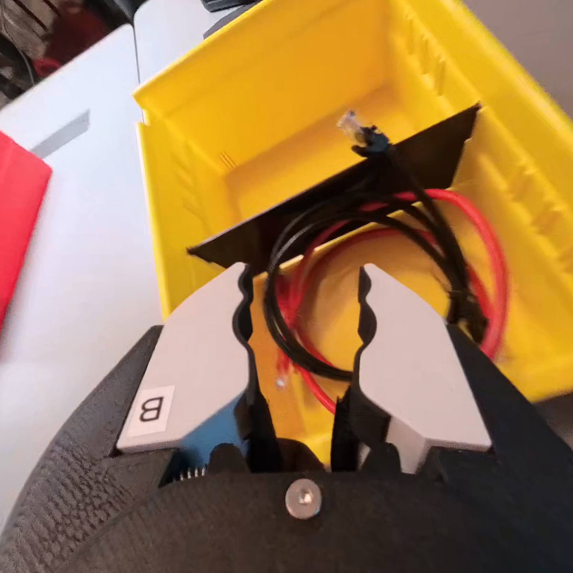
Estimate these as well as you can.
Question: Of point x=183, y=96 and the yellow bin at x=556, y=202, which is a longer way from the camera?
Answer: Point x=183, y=96, it's more distant.

